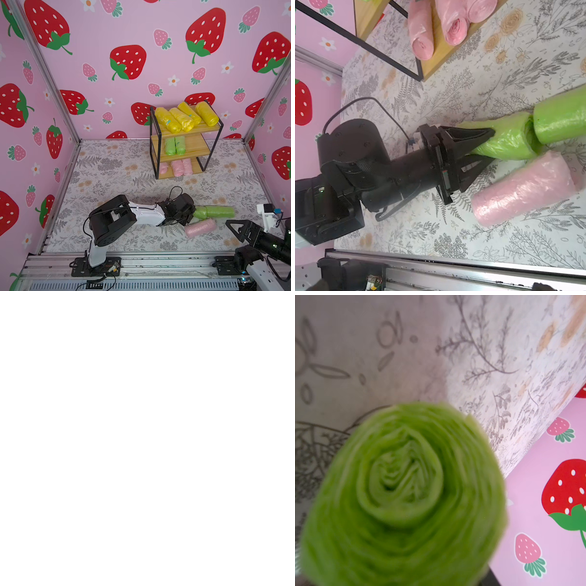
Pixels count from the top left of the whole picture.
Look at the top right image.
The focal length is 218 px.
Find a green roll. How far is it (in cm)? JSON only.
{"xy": [508, 137], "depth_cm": 29.4}
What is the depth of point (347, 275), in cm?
54.2
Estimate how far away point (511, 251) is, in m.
0.326
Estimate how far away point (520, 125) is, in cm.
28.4
